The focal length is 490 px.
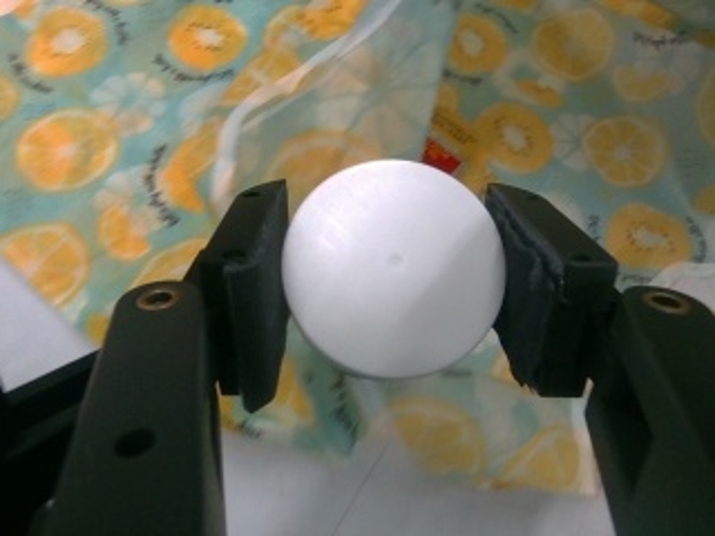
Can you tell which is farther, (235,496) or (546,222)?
(235,496)

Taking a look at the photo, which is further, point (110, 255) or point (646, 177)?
point (646, 177)

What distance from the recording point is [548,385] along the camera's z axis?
0.225ft

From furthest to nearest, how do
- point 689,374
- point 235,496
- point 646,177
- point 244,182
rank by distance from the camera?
point 646,177 > point 235,496 > point 244,182 > point 689,374

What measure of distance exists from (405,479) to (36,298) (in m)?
0.195

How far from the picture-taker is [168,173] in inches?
10.24

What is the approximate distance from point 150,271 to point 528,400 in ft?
0.596

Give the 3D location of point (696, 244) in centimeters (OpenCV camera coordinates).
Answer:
(18.8, -1.3, 26.9)

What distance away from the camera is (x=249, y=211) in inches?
3.27

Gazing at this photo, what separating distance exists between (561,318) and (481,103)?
0.257 metres

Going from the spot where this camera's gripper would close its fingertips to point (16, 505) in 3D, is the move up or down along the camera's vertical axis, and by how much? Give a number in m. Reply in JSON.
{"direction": "down", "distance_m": 0.032}

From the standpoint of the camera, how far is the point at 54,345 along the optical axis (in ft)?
0.735

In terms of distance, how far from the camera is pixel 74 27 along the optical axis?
27.9 cm

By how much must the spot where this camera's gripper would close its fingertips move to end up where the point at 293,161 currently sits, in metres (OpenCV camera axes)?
(-0.024, -0.030, 0.050)

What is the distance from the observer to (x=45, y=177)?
251mm

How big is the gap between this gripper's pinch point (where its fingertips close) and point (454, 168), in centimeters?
15.7

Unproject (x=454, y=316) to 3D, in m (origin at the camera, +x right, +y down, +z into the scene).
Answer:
(0.016, 0.008, 0.078)

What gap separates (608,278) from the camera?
63mm

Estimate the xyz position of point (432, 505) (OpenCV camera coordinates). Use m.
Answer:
(0.033, 0.107, 0.217)

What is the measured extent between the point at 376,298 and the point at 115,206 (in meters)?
0.218

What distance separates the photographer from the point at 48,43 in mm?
276

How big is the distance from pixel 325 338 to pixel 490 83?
26.9 cm

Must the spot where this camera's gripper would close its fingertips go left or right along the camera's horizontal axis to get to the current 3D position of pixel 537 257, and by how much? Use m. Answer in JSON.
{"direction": "right", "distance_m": 0.022}

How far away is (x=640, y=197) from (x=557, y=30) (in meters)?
0.124

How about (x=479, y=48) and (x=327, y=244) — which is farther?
(x=479, y=48)

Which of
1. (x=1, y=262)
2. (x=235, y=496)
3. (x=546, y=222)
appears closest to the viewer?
(x=546, y=222)

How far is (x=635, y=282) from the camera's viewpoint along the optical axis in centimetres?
25.2
